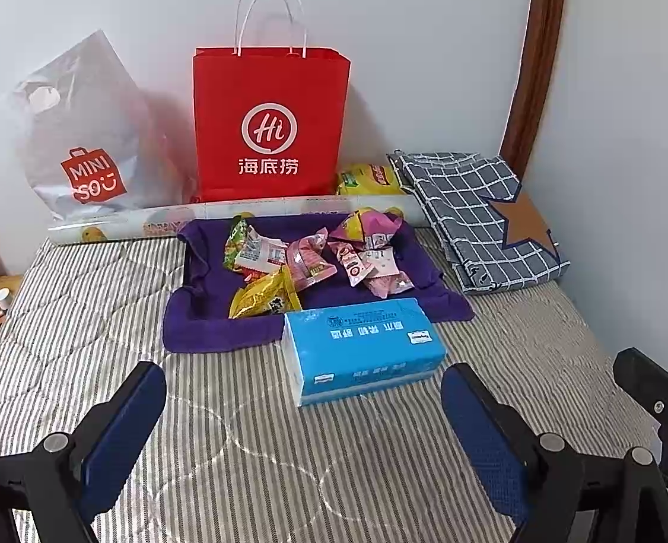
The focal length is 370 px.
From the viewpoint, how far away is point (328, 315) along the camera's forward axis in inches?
14.74

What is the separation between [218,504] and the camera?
0.851 ft

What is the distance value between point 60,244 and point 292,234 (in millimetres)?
388

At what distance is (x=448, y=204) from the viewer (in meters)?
0.610

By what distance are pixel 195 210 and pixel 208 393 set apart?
285mm

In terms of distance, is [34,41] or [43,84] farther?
[34,41]

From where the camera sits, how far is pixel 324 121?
20.69 inches

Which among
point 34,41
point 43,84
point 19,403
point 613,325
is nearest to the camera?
point 19,403

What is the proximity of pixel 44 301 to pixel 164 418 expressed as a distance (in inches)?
10.43

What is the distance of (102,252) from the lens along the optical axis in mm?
481

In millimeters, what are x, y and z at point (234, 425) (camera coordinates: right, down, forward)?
(-94, 151, 323)

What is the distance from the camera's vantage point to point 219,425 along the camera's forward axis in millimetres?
320

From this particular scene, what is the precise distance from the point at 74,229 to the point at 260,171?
0.317 meters

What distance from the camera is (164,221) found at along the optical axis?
0.500m

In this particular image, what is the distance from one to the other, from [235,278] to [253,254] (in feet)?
0.184

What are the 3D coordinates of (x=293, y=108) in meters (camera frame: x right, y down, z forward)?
(-0.056, -0.242, 0.502)

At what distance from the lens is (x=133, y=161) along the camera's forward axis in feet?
1.480

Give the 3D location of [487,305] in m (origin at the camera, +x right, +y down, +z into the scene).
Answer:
(0.230, 0.051, 0.511)

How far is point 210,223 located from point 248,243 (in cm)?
9.3

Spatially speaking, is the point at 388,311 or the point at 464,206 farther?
the point at 464,206

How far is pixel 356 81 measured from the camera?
612mm

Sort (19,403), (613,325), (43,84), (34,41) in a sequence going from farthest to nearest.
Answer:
1. (613,325)
2. (34,41)
3. (43,84)
4. (19,403)

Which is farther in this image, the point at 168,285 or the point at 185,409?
the point at 168,285
